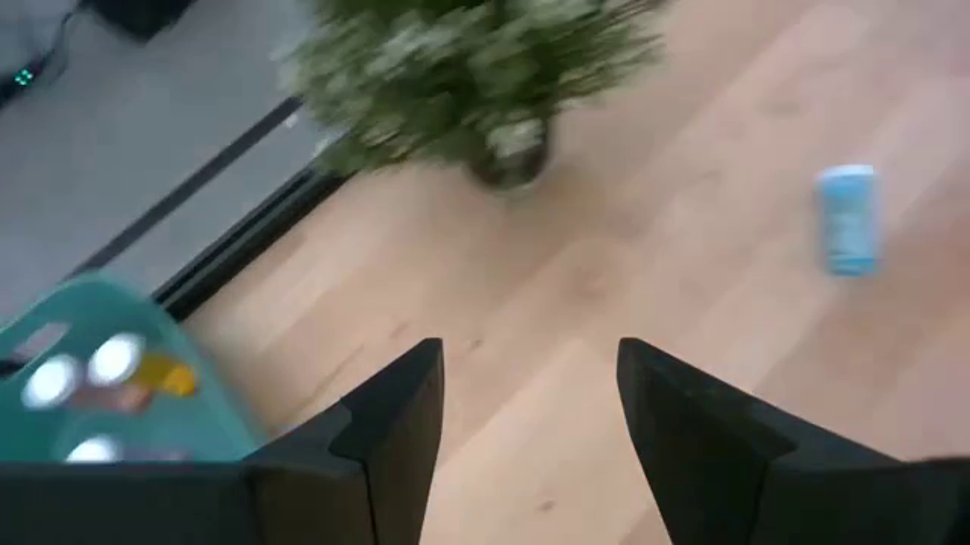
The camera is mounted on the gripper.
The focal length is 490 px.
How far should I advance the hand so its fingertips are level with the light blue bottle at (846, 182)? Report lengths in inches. 7.6 inches
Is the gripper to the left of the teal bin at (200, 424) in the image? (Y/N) N
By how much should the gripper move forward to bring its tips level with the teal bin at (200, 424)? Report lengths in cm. 16.8 centimeters
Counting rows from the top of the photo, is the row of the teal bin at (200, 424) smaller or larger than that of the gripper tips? Larger
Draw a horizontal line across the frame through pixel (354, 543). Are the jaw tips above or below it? Above
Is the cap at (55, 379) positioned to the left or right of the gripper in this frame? Left
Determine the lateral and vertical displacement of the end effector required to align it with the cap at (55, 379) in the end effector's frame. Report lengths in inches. 10.0 inches left; 3.6 inches down
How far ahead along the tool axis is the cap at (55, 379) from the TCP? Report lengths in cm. 13.9 centimeters
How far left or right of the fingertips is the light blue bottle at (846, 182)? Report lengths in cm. 20.0 centimeters right
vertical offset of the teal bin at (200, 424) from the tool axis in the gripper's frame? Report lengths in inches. 5.7 inches down
